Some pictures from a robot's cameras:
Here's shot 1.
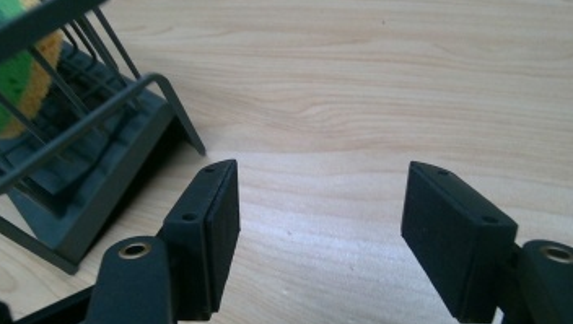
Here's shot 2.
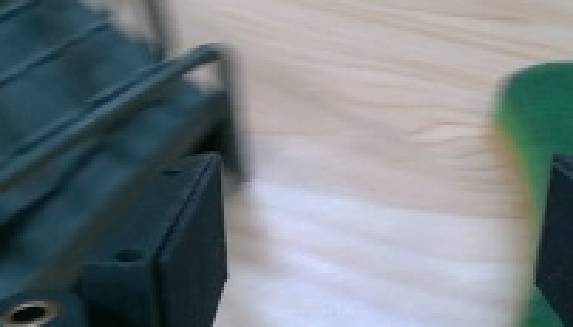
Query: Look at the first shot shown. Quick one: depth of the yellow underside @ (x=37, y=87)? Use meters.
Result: about 0.16 m
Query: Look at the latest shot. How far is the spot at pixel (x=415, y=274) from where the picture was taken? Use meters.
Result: about 0.18 m
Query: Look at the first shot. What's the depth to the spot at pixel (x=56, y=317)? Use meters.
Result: about 0.06 m
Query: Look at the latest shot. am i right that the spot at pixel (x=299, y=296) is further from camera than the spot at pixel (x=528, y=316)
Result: yes
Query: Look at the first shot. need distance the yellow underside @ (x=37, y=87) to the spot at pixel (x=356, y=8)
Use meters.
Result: about 0.22 m
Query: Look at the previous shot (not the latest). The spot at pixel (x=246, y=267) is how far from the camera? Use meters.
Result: about 0.16 m
